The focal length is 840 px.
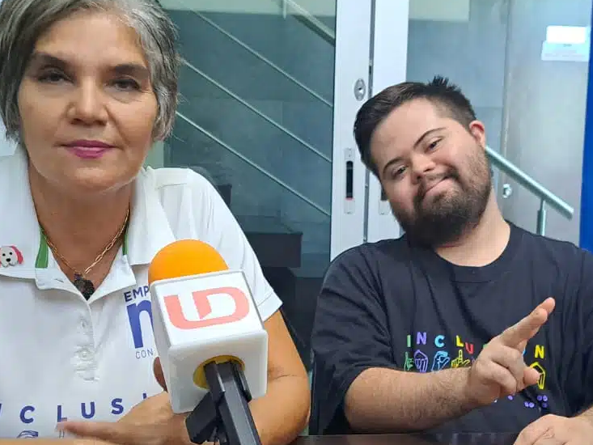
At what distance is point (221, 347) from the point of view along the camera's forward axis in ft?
2.36

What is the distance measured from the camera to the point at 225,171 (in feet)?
11.1

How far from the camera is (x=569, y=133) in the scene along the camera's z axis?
3.56m

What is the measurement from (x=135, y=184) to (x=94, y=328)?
28cm

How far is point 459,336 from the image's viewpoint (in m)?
1.74

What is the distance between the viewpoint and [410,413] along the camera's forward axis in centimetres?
149

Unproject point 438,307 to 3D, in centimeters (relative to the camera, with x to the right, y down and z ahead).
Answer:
(30, 18, 177)

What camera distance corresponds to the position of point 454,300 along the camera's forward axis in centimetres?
178

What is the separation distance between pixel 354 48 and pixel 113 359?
218 centimetres

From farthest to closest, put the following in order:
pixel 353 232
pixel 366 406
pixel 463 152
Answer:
1. pixel 353 232
2. pixel 463 152
3. pixel 366 406

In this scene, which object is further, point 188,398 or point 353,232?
point 353,232

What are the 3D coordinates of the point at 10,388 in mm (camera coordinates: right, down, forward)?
(-424, 250, 1273)

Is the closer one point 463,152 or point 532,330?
point 532,330

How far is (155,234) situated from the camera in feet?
4.58

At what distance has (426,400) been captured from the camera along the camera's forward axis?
1456 millimetres

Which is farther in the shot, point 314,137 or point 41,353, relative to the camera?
point 314,137

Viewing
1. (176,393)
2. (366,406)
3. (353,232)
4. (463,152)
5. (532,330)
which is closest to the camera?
(176,393)

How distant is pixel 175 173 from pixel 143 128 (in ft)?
0.85

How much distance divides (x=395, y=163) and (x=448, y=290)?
0.34 meters

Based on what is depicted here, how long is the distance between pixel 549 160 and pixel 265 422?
8.89 feet

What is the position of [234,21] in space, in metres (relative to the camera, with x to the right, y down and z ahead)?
(-0.23, -0.76, 3.36)

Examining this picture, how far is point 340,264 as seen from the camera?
1858 mm

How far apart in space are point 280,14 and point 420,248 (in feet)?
5.59
